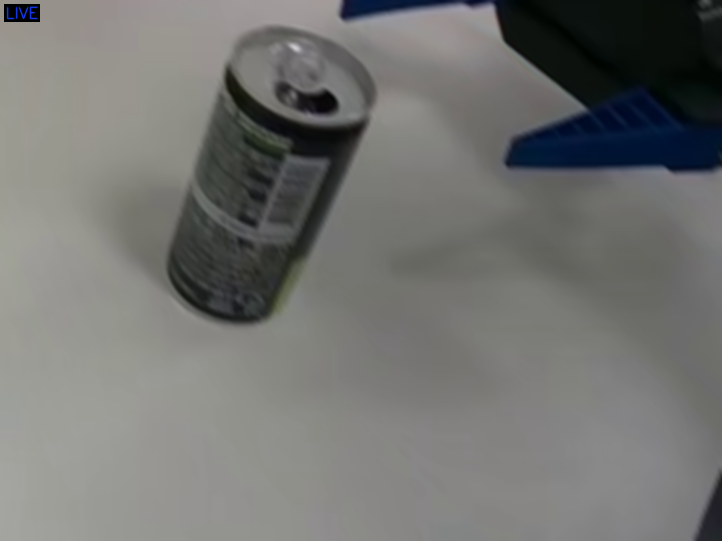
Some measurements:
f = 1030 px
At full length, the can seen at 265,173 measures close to eleven centimetres.
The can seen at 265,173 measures five centimetres across.
